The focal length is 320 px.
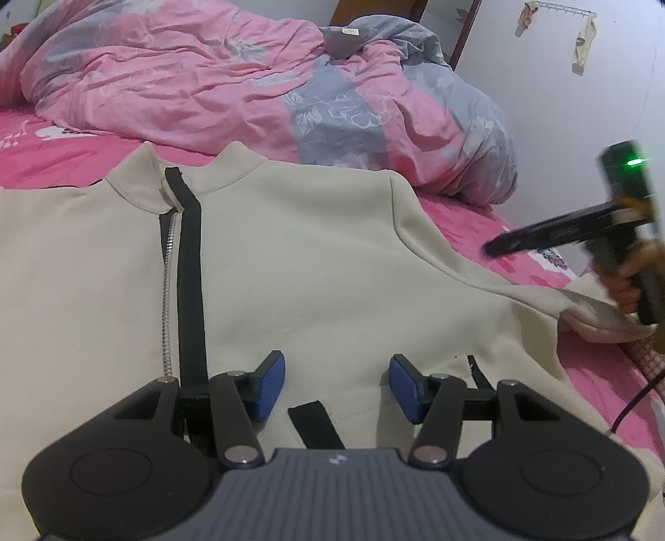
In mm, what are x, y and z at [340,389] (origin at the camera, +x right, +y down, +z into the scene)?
(4, 57, 147)

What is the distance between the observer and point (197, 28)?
20.55 inches

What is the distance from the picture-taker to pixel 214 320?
15.7cm

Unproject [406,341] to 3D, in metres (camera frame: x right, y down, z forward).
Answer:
(0.041, 0.039, 0.174)

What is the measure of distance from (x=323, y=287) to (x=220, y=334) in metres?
0.07

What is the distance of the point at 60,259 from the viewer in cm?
14.7

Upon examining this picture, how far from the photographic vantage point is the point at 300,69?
57.0 centimetres

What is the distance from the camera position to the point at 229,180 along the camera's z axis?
265 mm

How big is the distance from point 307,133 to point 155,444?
43.8 centimetres

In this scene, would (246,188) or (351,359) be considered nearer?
(351,359)

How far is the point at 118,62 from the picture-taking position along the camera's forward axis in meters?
0.43

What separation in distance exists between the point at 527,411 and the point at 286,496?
0.233 ft

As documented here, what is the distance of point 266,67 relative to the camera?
577 millimetres

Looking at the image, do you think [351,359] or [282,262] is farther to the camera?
[282,262]

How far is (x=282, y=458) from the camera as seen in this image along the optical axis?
5.8 cm

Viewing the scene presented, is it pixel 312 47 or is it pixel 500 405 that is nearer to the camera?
pixel 500 405

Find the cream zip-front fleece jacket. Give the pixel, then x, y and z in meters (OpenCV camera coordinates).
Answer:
[312,259], at (-0.013, -0.007, 0.208)

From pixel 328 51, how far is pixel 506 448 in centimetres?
80.5
